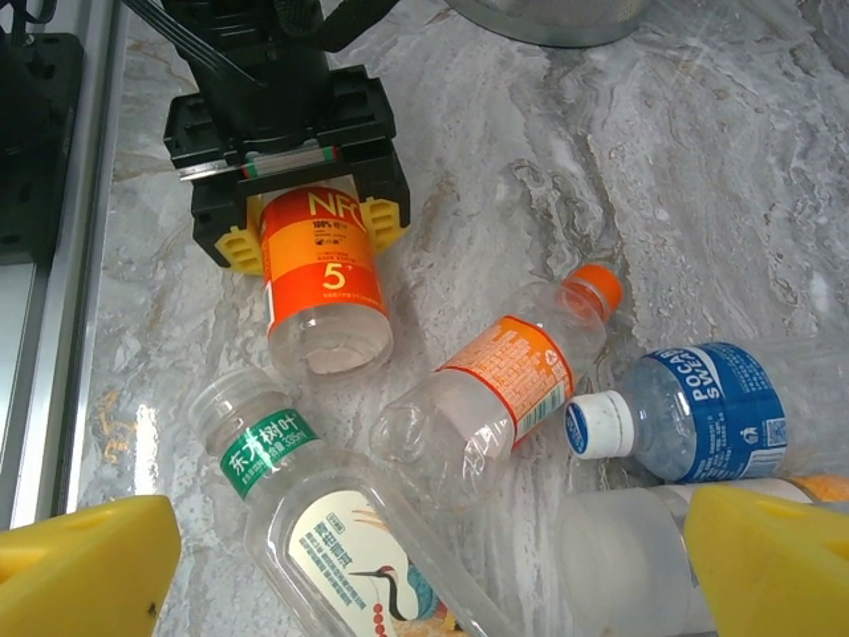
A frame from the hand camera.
(1) Quick one: tapping the green-labelled bottle at <258, 445> to move it nearer the orange-capped bottle at <496, 392>. right or left side, as seen in the image?
Solution: left
(2) Consider two statements: the orange-labelled bottle at <325, 299> is to the right of the white cap at <605, 425>, and the orange-labelled bottle at <325, 299> is to the left of the white cap at <605, 425>. Which statement fails, the first claim or the second claim?
Solution: the first claim
(3) Someone told to hand over the right one of the green-labelled bottle at <258, 445> and the orange-capped bottle at <496, 392>, as seen in this photo, gives the green-labelled bottle at <258, 445>. Was that wrong?
Solution: yes
